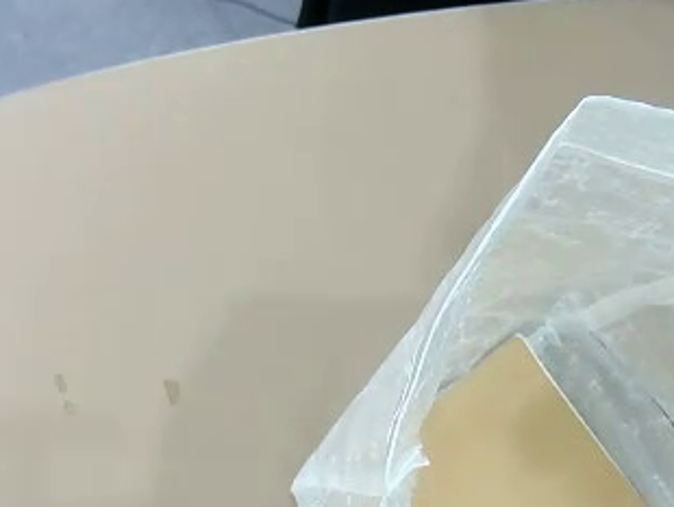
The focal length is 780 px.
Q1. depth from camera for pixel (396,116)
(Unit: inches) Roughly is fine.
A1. approx. 19 in

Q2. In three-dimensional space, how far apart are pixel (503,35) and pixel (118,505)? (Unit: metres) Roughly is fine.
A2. approx. 0.37 m

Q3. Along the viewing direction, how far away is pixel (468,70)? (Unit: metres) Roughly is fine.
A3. approx. 0.49 m

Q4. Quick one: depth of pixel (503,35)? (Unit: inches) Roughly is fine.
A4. approx. 20 in

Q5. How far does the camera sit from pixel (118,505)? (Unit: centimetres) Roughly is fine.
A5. approx. 38 cm

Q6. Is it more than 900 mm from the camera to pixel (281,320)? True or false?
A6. false

